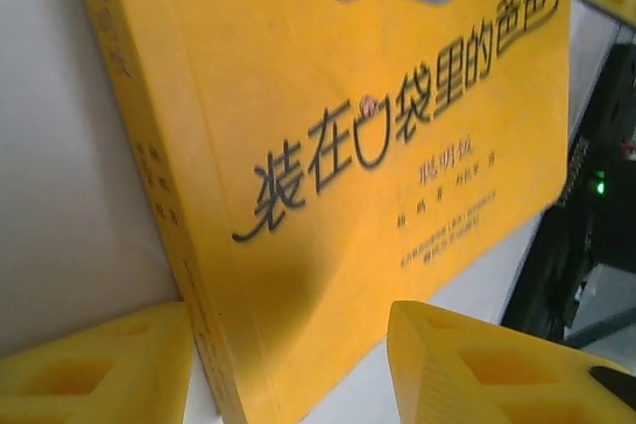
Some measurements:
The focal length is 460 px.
Tell the distance of the fingers tips to the book at <375, 108>. [cm] Tell me briefly. -> The distance separating the book at <375, 108> from the fingertips is 4.9 cm.
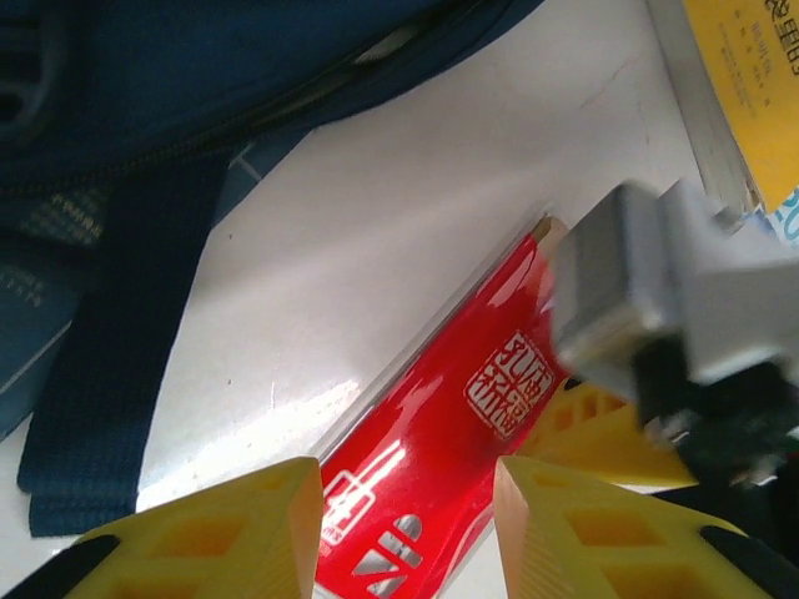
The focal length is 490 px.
Tell the distance of the fingers tips to the dark strap at <112, 374>. [cm] Tell me briefly. -> The distance separating the dark strap at <112, 374> from the fingertips is 8.4 cm.
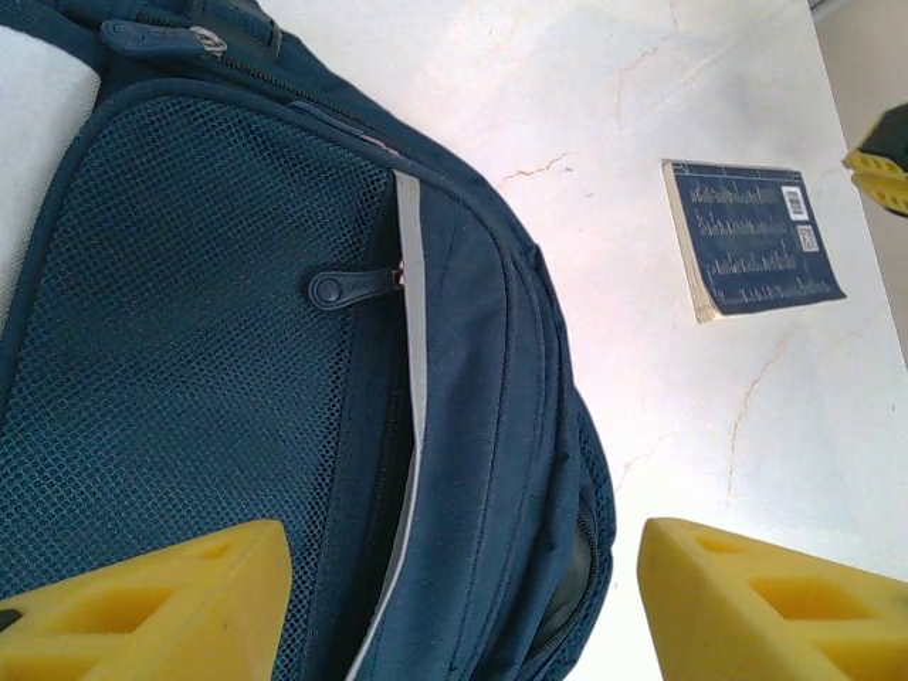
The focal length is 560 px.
Tell the distance of the fingers tips to the zip puller at <348, 287>. [cm] Tell me briefly. -> The distance separating the zip puller at <348, 287> from the fingertips is 11.3 cm.
